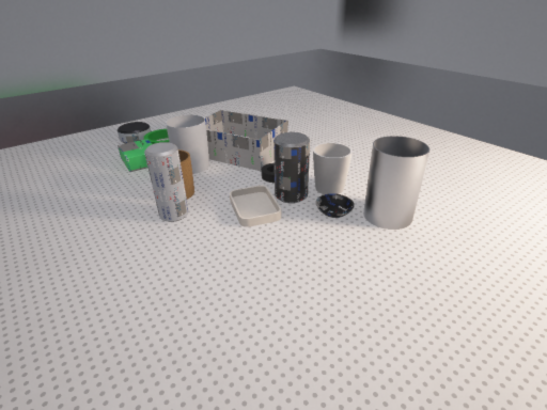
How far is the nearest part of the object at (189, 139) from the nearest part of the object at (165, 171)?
133 mm
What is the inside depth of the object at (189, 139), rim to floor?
106 mm
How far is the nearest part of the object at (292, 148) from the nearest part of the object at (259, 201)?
10 mm
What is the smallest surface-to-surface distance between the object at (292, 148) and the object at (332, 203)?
28 mm
